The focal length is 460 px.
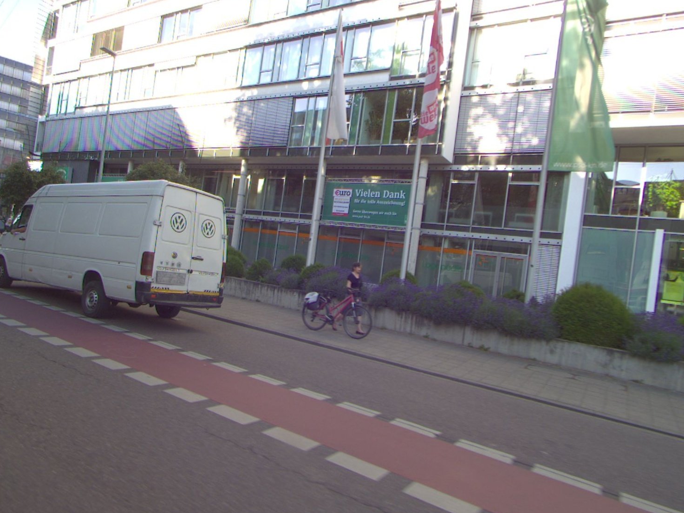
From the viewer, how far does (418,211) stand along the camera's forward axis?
20587mm

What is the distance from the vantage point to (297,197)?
29651 mm

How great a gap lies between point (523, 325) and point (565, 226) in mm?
9959

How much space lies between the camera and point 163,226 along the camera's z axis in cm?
765

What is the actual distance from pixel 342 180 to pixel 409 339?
13763mm

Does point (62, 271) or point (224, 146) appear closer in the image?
point (62, 271)

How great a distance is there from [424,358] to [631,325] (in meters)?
4.35

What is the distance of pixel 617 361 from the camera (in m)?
9.14

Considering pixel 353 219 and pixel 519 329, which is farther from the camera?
pixel 353 219

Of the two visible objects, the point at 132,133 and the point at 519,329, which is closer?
the point at 519,329

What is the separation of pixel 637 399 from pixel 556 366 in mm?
1881

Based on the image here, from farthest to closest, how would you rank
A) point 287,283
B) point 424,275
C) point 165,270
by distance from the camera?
point 424,275 > point 287,283 > point 165,270

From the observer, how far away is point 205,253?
8.27 meters

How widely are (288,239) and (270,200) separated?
10.5ft

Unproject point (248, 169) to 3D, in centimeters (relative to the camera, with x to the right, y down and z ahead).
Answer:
(-576, -512, 2793)

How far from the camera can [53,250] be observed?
9343 mm

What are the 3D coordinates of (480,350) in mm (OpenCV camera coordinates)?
(3145, 2054, 10473)

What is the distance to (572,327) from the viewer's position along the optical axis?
9.60 m

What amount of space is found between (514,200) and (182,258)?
76.4 feet

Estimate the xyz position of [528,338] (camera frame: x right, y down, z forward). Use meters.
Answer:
(3.99, 1.68, 9.91)

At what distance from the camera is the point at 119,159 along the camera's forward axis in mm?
32489

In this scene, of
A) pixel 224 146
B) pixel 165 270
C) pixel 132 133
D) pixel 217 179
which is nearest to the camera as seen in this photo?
pixel 165 270

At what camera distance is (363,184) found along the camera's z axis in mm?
22603
